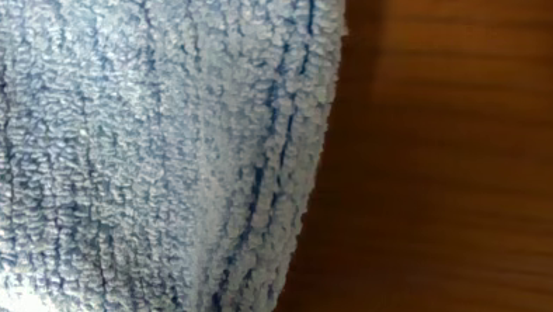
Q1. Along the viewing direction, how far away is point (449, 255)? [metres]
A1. 0.089 m

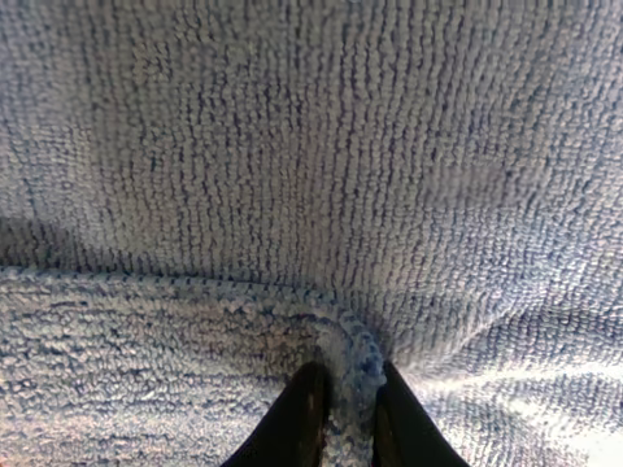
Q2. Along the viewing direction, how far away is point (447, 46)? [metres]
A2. 0.063 m

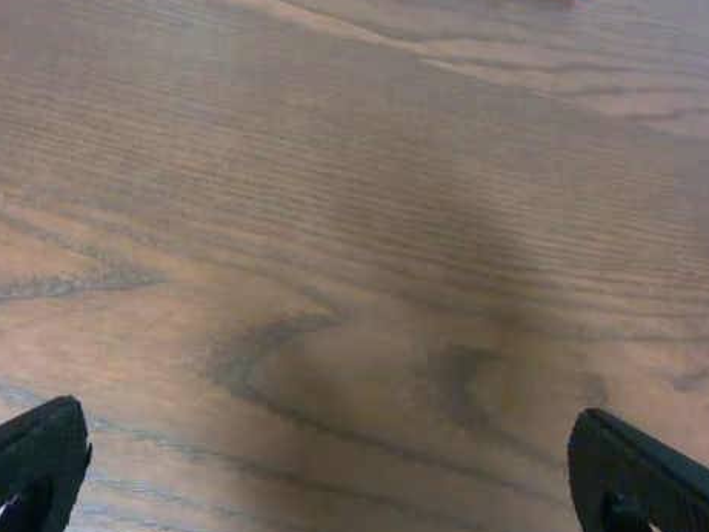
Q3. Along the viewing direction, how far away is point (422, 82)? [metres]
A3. 0.308 m

